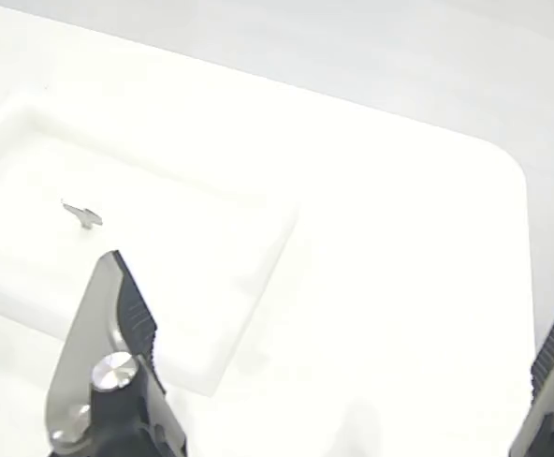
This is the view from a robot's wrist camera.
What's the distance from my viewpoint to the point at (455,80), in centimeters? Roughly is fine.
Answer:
167 cm
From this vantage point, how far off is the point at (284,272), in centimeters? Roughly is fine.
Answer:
36 cm
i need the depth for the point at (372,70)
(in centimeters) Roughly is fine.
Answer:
165 cm
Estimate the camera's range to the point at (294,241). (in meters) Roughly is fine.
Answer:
0.37 m
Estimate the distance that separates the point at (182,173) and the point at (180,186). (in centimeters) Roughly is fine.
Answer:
1 cm
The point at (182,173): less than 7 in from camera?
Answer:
no
